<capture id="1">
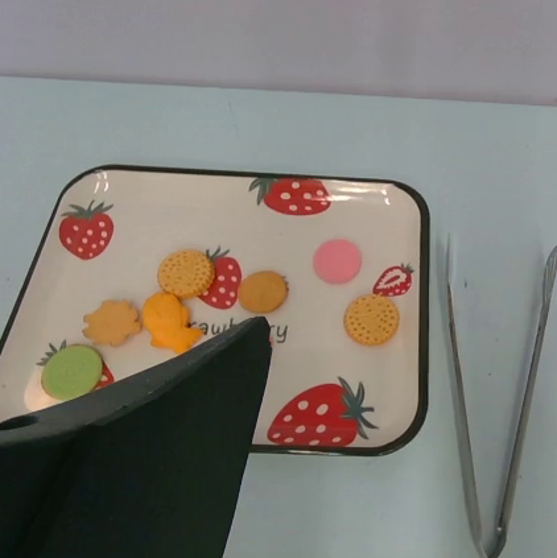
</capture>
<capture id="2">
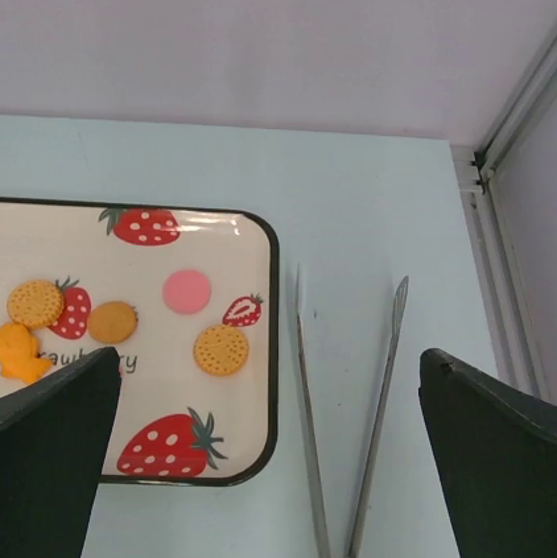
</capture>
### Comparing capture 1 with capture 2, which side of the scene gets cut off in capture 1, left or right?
right

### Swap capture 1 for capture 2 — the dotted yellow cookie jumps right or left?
left

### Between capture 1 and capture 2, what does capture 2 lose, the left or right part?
left

